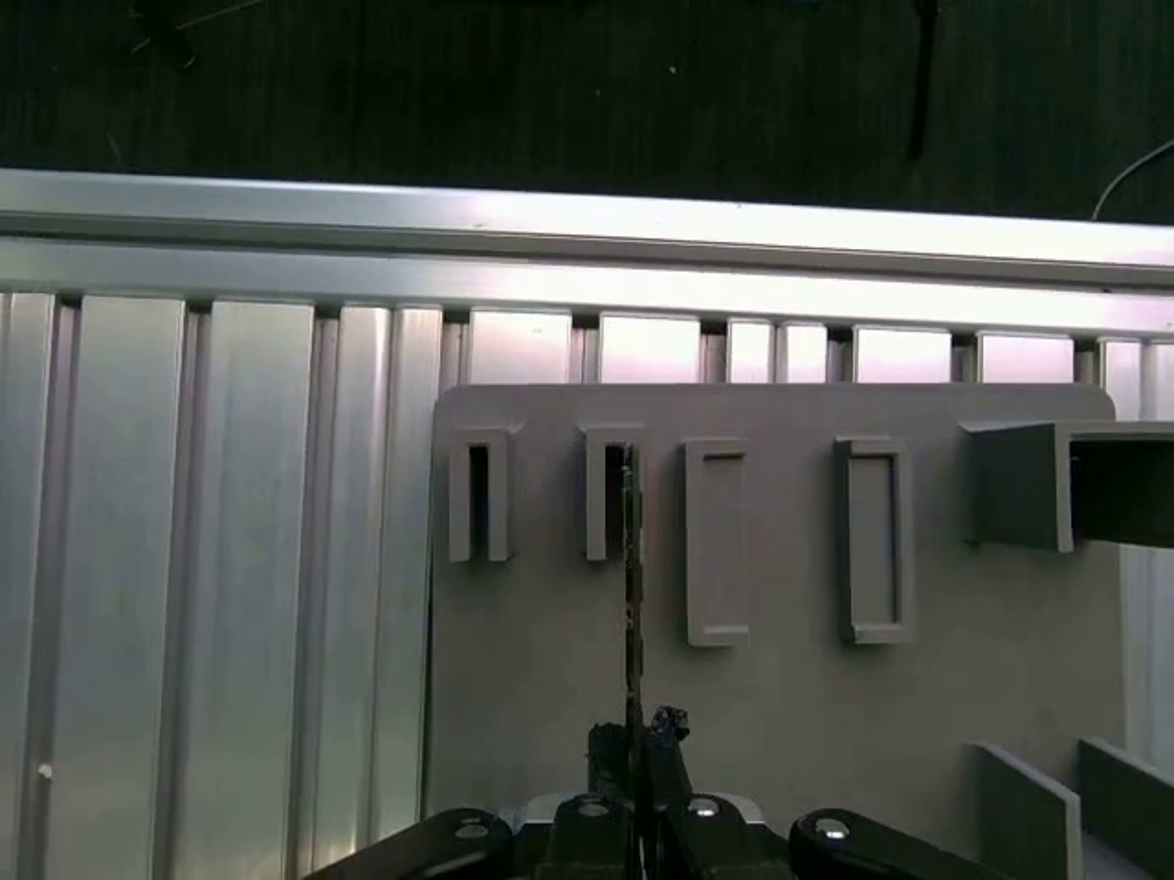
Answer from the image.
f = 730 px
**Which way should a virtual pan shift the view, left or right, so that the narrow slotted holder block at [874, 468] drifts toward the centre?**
Right

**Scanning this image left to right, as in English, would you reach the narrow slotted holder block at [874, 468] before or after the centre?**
After

